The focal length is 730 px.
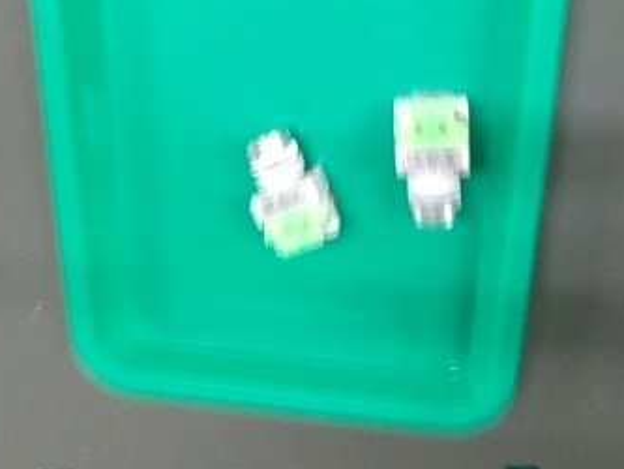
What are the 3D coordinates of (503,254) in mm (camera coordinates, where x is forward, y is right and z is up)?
(374, 100, -10)

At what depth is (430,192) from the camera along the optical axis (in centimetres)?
37.1

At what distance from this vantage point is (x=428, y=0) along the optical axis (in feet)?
1.193

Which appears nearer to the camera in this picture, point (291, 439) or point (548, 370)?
point (548, 370)

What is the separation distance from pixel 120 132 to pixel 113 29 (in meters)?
0.057

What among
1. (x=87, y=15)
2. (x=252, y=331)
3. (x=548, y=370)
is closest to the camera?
(x=87, y=15)

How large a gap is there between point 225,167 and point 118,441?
21.6cm

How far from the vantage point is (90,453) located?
50.9 cm

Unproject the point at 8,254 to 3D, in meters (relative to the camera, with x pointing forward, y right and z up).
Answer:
(0.466, -0.192, -0.013)

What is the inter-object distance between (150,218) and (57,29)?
4.60 inches

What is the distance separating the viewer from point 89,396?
1.616ft

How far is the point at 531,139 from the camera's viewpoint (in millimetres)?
351

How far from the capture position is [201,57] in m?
0.396

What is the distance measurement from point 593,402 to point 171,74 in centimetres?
30.8

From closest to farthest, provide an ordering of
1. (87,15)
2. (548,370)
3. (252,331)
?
(87,15) < (548,370) < (252,331)

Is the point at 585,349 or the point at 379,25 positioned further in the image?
the point at 585,349

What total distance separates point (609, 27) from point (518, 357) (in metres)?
0.178

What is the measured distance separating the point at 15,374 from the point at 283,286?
20.6cm

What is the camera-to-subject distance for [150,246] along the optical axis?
1.449 feet

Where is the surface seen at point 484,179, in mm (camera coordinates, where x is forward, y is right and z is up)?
(387, 93, 30)

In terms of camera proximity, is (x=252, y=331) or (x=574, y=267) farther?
(x=252, y=331)

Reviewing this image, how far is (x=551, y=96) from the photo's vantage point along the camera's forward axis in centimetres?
34.2

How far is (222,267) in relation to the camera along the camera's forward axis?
43.8cm
